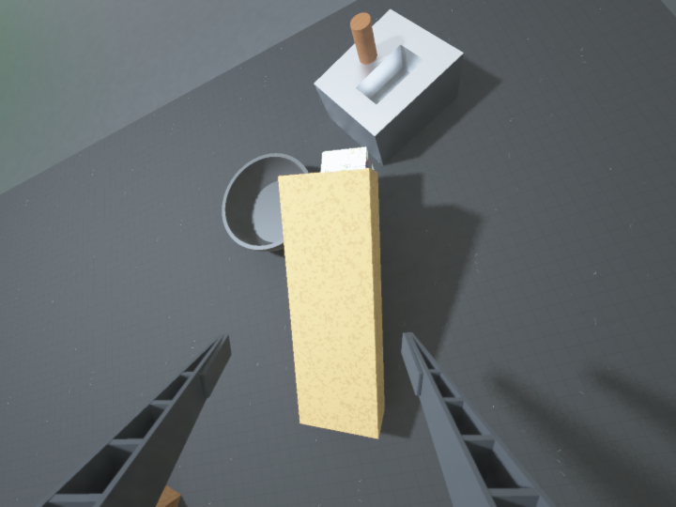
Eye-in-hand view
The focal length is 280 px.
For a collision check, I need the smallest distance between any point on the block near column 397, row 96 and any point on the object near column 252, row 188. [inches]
2.9 in
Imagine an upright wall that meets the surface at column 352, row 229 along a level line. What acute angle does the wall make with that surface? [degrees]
67 deg
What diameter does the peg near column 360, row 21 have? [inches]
0.8 in
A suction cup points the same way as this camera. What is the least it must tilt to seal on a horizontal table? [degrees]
21 deg
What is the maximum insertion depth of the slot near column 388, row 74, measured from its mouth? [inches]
1.2 in
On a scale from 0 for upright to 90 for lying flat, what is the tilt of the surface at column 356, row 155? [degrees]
90 deg
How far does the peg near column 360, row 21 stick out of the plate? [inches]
1.6 in
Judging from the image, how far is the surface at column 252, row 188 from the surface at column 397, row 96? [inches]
8.4 in
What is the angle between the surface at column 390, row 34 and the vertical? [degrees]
90 deg
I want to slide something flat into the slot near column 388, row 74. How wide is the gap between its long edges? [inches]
1.4 in
